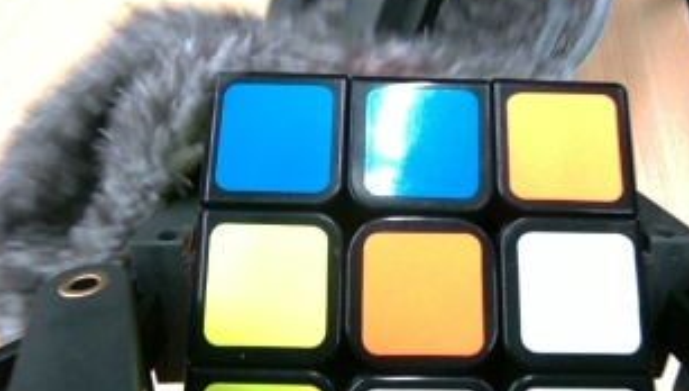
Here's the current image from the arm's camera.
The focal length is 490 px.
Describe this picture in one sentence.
A puzzle cube with coloured stickers sits between two black gripper parts, with a fuzzy grey item and a light wooden surface behind it.

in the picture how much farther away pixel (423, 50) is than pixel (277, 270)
From the viewpoint, pixel (423, 50) is farther than pixel (277, 270) by approximately 33 mm.

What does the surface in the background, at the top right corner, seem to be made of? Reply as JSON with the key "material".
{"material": "wood"}

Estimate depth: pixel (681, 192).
Seen from the camera, pixel (681, 192) lies at a depth of 189 mm.

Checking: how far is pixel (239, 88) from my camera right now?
The camera is separated from pixel (239, 88) by 78 mm.

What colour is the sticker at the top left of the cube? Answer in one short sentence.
It is blue.

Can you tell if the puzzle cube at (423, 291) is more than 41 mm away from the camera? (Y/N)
Y

